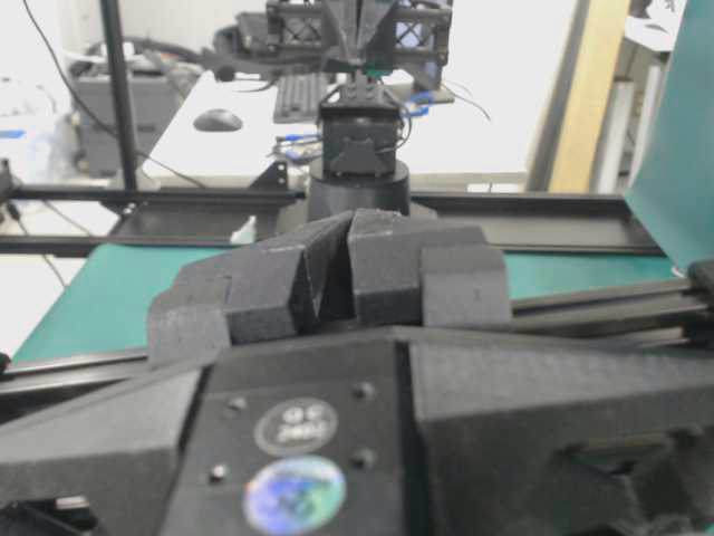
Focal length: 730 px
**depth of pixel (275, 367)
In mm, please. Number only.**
96

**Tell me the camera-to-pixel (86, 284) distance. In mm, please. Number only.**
670

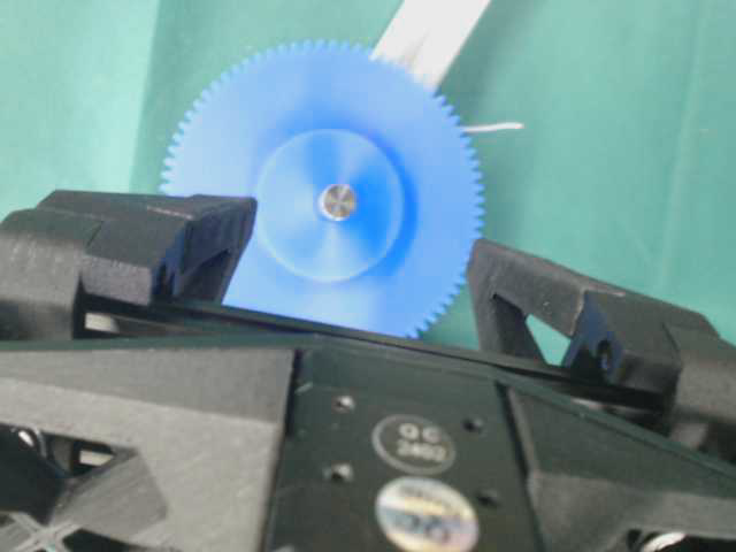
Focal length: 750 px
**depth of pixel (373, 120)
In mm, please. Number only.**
273

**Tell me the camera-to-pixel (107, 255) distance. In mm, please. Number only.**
116

